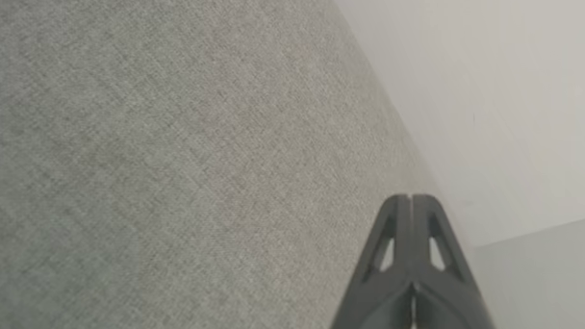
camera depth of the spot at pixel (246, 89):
24.7cm
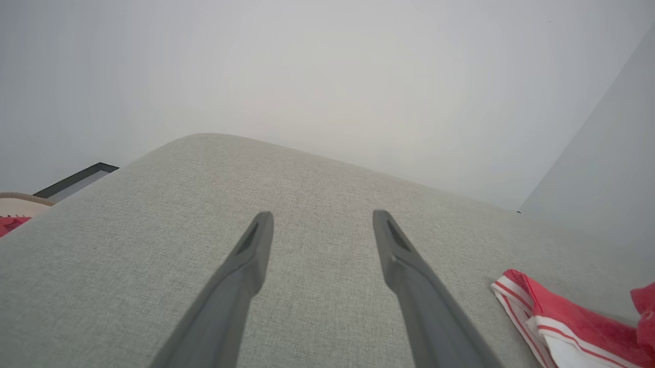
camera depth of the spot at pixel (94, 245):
22.9cm
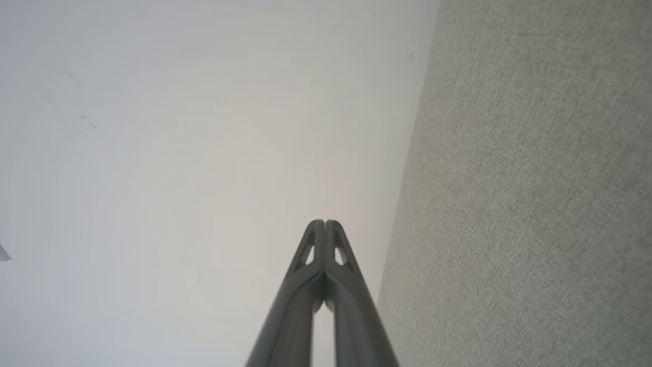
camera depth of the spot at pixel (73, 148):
49.1cm
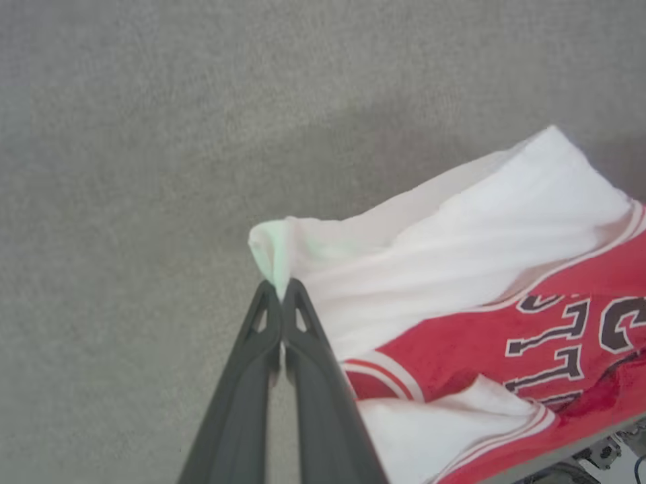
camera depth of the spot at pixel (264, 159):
18.4cm
